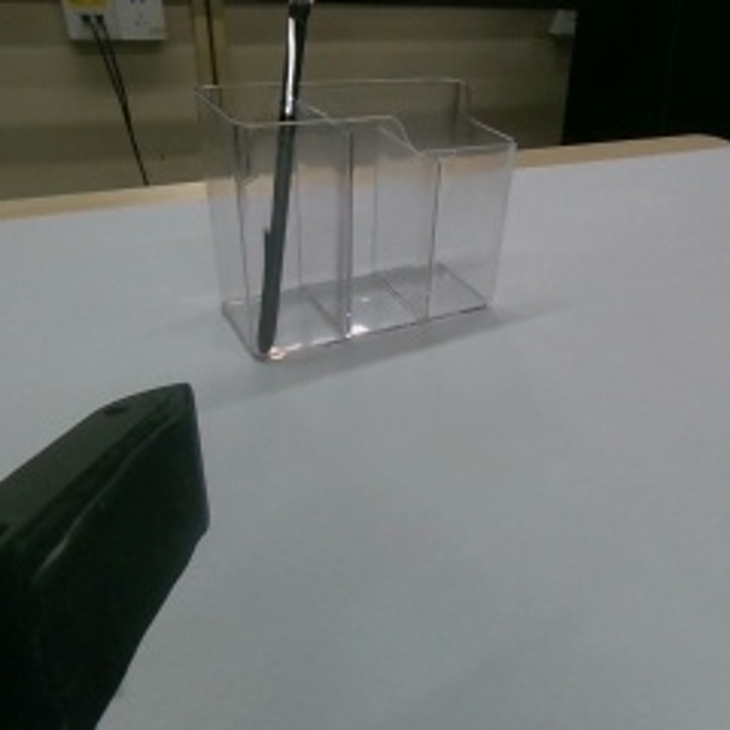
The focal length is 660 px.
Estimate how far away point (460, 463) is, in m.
0.24
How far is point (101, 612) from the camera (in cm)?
6.4
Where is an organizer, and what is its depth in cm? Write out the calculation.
Position in the image: (403, 165)
Edges: (214, 222), (503, 214)
Size in pixels = sqrt((503 - 214)^2 + (222 - 214)^2) = 289 px
Actual size: about 12.9 cm
Depth = focal length * actual size / size in pixels = 660 * 12.9 / 289 = 29.5 cm
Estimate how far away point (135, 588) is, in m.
0.07
